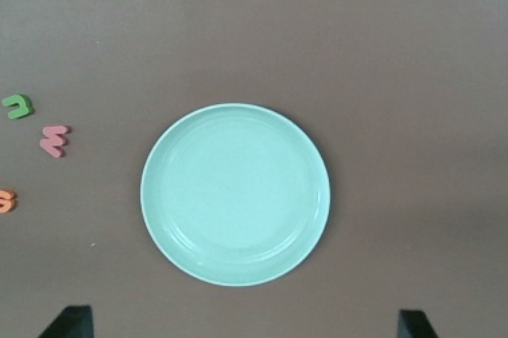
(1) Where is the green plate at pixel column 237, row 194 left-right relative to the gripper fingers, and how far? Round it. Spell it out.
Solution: left four centimetres
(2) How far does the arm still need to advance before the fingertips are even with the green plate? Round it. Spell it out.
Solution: thirty-nine centimetres
